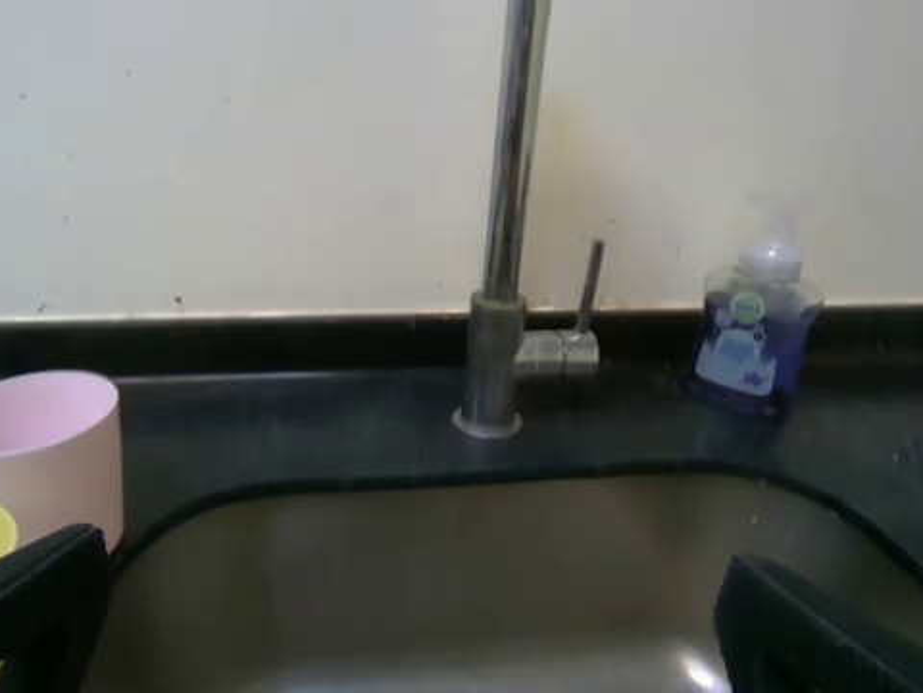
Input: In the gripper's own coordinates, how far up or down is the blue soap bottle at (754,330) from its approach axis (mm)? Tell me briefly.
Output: It's 125 mm down.
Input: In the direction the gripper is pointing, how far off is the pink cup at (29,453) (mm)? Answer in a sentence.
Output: The axial distance from the jaws to the pink cup at (29,453) is 144 mm.
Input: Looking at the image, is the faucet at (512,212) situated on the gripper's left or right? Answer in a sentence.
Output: To bring the tool in line with the faucet at (512,212), nudge it right.
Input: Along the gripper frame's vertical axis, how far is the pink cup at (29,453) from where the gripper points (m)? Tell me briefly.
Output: You'd move 0.089 m down.
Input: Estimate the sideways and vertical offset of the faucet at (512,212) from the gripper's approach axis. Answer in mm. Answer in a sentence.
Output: Move the gripper 55 mm to the right and 30 mm down.
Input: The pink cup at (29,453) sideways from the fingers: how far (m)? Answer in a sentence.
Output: The left/right displacement of the pink cup at (29,453) relative to the tool tip is 0.167 m to the left.
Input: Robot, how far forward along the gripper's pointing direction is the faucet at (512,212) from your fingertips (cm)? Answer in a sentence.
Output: The axial distance from the jaws to the faucet at (512,212) is 31.0 cm.
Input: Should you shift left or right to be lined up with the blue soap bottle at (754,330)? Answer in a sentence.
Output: To center on the blue soap bottle at (754,330), the arm must translate right.
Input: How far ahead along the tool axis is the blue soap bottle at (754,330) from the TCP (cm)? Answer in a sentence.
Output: The approach-axis offset between the TCP and the blue soap bottle at (754,330) is 34.3 cm.
